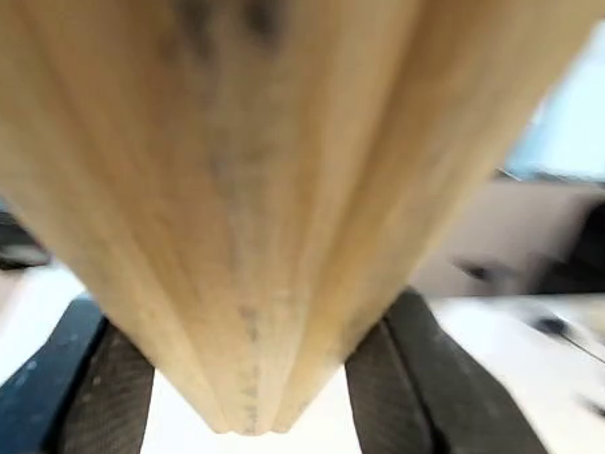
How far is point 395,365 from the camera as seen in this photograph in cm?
6.4

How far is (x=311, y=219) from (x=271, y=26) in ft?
0.075

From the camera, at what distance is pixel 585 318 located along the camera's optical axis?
0.899 metres

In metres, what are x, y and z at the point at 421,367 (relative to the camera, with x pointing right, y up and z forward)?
(0.018, -0.021, 0.062)

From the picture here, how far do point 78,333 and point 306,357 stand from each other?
0.039 metres

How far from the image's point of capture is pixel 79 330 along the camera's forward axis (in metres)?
0.062

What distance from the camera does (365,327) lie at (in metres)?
0.072

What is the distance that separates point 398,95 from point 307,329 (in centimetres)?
3.9

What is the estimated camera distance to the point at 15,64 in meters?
0.036

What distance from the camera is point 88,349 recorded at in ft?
0.192

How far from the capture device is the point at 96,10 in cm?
3.4

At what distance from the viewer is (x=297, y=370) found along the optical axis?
3.04 inches

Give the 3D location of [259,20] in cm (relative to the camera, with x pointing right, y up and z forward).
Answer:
(-0.4, 1.8, 3.6)

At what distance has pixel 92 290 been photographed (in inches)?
2.24

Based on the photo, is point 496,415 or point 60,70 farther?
point 496,415

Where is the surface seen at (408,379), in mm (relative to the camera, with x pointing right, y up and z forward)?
(16, -23, 61)

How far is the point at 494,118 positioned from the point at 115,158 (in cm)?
4.1

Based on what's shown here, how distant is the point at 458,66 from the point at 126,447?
3.00 inches

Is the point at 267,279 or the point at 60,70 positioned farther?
the point at 267,279
